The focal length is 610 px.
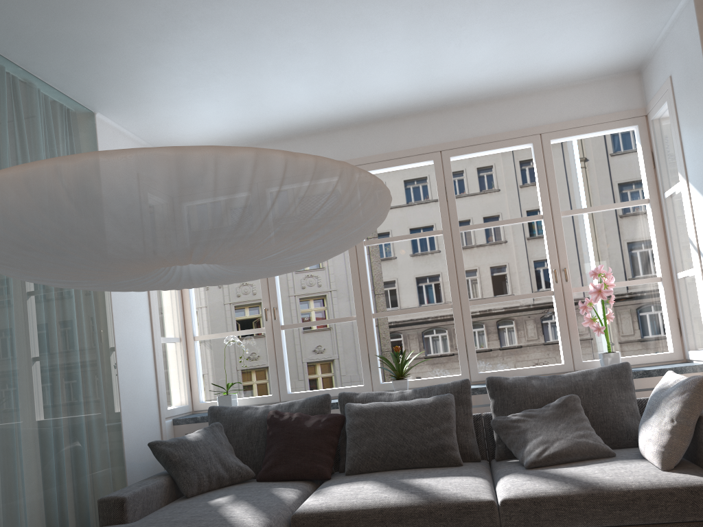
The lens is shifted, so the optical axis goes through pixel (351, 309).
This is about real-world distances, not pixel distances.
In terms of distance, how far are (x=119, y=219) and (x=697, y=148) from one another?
10.4 feet

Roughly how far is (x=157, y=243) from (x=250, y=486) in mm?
2099

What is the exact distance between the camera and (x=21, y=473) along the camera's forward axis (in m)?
2.80

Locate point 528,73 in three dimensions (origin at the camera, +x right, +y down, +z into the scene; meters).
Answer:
(1.15, -1.53, 3.94)

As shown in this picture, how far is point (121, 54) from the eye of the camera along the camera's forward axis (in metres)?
3.14

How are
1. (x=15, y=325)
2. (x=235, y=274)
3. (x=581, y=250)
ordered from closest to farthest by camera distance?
(x=235, y=274) → (x=15, y=325) → (x=581, y=250)

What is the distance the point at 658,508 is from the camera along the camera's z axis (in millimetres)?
2535

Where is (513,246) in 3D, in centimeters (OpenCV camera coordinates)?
(1511, -588, 5650)

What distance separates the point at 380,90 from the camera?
3947mm

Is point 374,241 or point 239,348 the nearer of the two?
point 374,241

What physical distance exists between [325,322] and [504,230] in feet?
180

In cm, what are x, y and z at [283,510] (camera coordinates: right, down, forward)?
(-33, 96, 290)

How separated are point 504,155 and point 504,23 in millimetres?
56658

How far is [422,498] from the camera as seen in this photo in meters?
2.78

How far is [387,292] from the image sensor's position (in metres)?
61.2

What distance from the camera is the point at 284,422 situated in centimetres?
365

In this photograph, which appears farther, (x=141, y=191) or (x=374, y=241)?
(x=374, y=241)

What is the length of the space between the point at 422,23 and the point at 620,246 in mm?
51892

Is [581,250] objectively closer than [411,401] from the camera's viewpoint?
No

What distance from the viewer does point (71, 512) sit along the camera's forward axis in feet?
10.1

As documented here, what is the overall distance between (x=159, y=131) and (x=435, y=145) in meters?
1.93

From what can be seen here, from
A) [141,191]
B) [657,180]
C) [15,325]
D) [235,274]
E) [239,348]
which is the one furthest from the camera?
[239,348]

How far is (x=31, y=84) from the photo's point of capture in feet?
10.6
